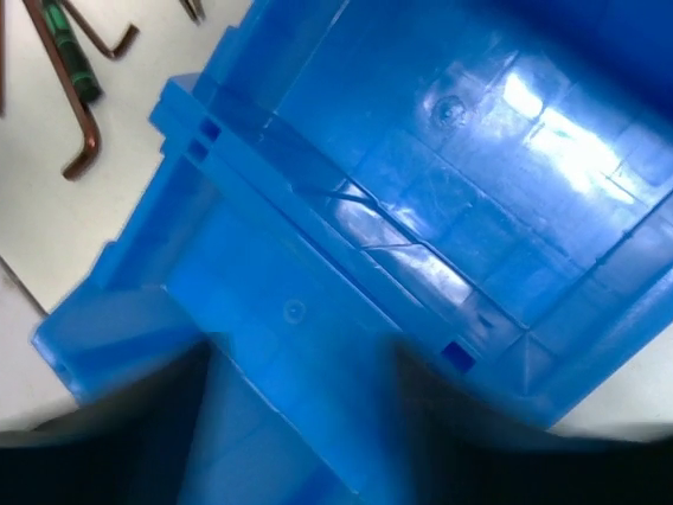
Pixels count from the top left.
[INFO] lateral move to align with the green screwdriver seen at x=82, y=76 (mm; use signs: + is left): 178
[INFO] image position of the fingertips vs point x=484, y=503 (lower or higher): higher
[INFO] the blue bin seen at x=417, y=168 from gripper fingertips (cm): 15.8
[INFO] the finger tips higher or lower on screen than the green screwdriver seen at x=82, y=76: lower
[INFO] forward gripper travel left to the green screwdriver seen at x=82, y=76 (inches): 10.5
